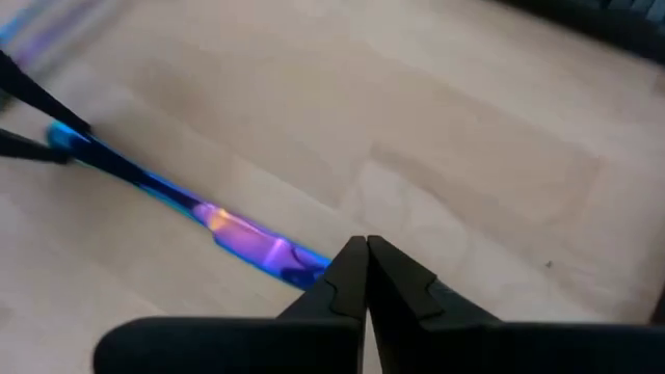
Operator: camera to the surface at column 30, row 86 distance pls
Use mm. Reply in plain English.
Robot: The surface at column 30, row 86 sits 173 mm from the camera.
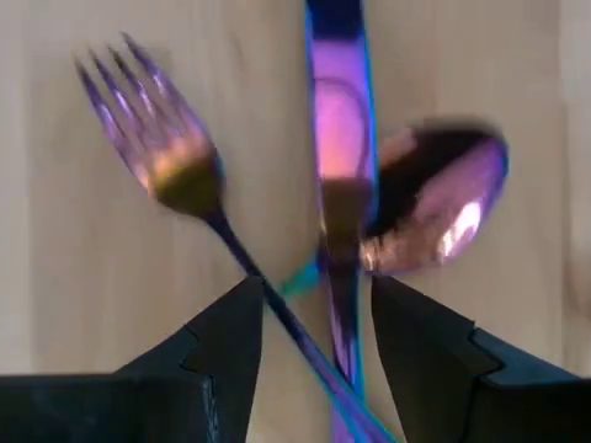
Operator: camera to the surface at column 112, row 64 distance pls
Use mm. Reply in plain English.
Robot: The surface at column 112, row 64 sits 133 mm from the camera.
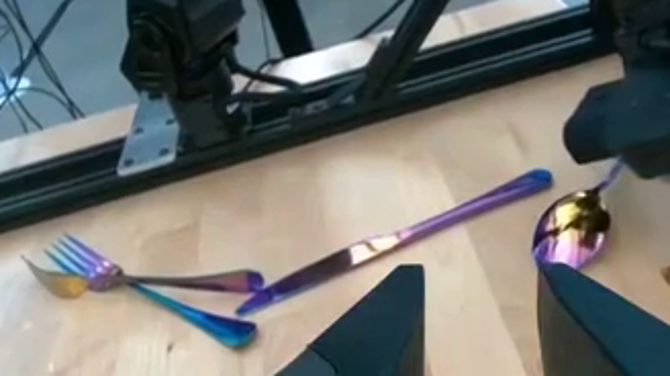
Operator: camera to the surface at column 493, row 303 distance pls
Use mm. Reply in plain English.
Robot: The surface at column 493, row 303 sits 379 mm from the camera.
